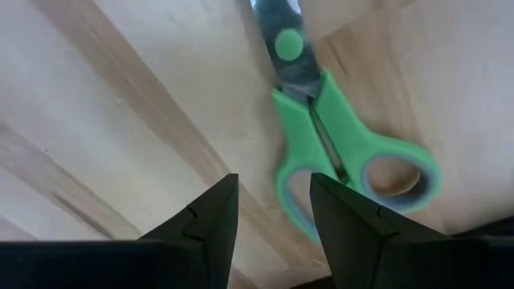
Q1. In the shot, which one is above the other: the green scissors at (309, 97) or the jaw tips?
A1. The green scissors at (309, 97).

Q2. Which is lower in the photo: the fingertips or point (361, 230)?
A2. Point (361, 230).

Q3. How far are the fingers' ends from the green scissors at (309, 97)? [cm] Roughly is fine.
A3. 4cm.

